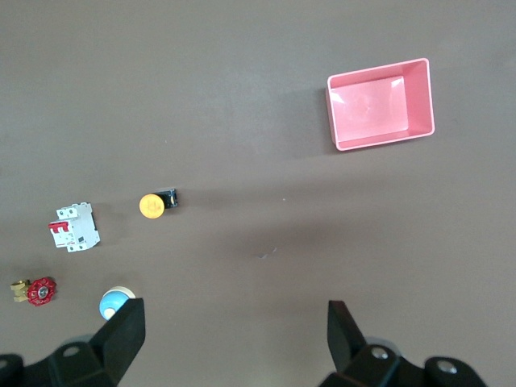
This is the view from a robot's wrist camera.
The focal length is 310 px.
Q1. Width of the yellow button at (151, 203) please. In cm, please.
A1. 3.9 centimetres

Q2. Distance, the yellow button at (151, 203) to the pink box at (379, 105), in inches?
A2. 15.8 inches

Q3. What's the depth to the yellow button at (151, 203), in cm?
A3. 48.6 centimetres

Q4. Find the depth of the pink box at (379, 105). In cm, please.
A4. 51.4 centimetres

